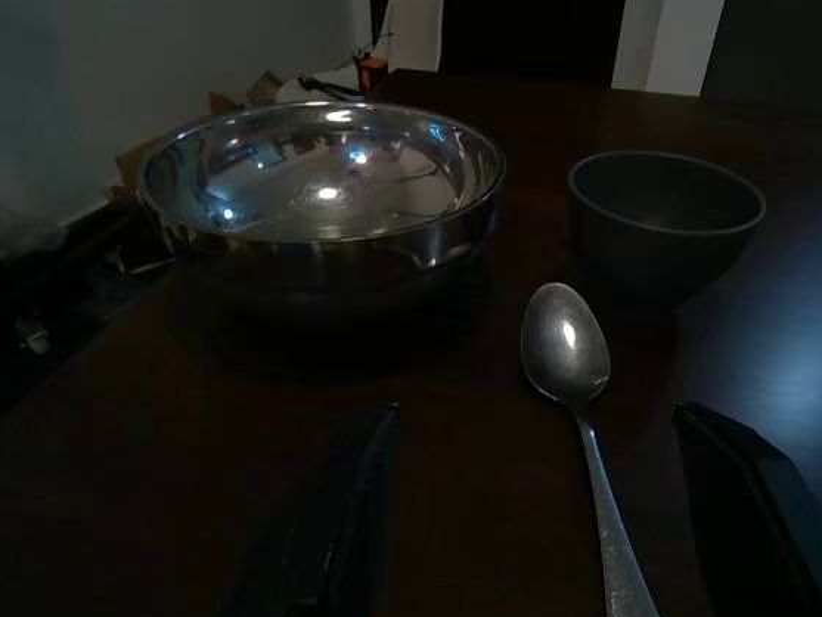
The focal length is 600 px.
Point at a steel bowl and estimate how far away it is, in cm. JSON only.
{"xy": [309, 210], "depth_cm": 32.5}
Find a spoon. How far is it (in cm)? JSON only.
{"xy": [564, 352], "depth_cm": 25.0}
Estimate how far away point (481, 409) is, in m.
0.245
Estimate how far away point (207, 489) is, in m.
0.210
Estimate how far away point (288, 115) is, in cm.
32.5
